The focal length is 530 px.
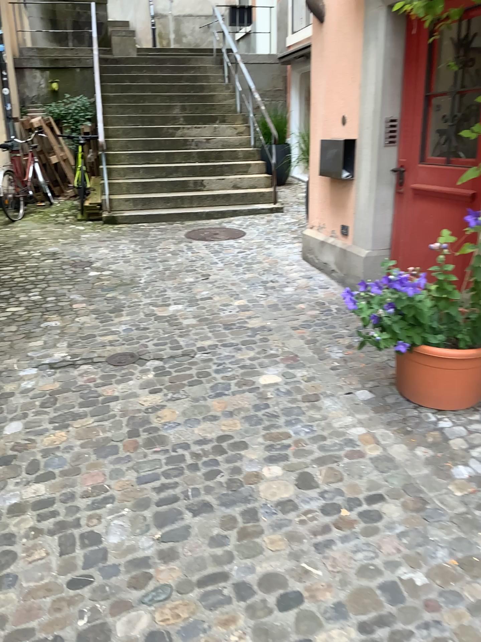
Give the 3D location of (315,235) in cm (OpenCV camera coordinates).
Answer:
(67, -69, 468)

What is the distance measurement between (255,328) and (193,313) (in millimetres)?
526

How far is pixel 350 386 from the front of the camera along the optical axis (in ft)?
9.41

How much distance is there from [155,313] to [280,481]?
6.40 feet

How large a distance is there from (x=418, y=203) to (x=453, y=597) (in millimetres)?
2568

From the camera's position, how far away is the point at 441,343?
251cm

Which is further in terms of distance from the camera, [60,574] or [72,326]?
[72,326]

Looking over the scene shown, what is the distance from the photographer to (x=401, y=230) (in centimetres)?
381

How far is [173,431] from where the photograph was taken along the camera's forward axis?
2.54m

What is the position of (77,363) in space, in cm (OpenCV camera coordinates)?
(-96, 30, 317)

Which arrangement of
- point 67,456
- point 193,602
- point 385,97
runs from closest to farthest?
point 193,602
point 67,456
point 385,97

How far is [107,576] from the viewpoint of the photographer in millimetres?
1805

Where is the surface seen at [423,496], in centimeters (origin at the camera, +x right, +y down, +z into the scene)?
(73, 72, 210)

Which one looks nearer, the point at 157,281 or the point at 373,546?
the point at 373,546

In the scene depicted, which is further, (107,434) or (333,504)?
(107,434)

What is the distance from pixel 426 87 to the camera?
3.45 m

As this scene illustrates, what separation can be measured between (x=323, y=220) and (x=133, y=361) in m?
2.20

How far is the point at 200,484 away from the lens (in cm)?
220

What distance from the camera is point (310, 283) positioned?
4.38 meters

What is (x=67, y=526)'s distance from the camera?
2016 mm

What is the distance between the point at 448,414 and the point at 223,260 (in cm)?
281

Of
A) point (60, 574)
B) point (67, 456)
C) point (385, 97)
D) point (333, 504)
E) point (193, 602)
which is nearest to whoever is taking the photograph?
point (193, 602)

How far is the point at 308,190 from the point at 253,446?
111 inches
